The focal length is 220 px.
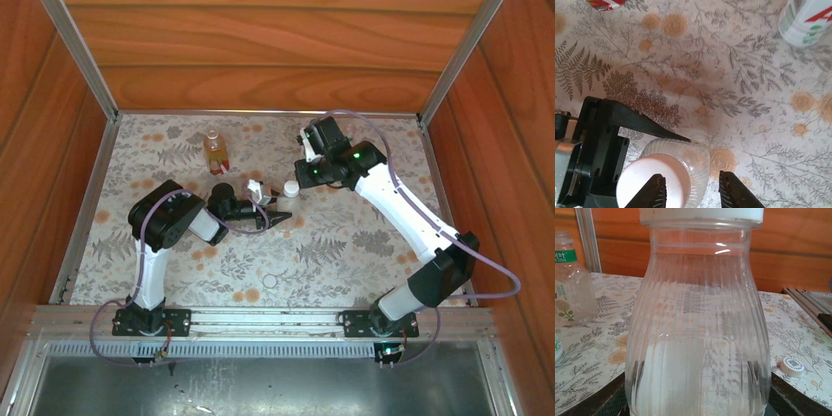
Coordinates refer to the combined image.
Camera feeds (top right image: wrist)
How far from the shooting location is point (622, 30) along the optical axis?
1.193 feet

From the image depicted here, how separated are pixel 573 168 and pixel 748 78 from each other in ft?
0.828

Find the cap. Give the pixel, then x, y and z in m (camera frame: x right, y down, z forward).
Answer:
(638, 177), at (-0.030, 0.040, 0.119)

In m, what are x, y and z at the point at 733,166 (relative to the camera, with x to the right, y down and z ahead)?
(0.056, 0.087, 0.312)

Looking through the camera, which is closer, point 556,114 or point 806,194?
point 556,114

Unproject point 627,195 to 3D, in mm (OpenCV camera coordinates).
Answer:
(-36, 50, 119)

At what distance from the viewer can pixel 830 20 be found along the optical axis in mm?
241

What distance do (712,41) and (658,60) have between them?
0.088 meters

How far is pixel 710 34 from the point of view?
1.118ft

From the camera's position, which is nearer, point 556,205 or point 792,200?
point 556,205

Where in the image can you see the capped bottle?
(690, 167)

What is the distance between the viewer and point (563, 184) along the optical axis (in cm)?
13.5

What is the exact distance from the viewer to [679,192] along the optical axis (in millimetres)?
117

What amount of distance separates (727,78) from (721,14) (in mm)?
99

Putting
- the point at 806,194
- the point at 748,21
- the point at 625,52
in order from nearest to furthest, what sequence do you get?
the point at 806,194, the point at 748,21, the point at 625,52

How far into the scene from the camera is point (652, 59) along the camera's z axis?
1.147 ft

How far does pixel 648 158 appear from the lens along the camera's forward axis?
0.122 m

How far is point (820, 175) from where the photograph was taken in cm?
29.4

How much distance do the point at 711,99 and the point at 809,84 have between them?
136 mm
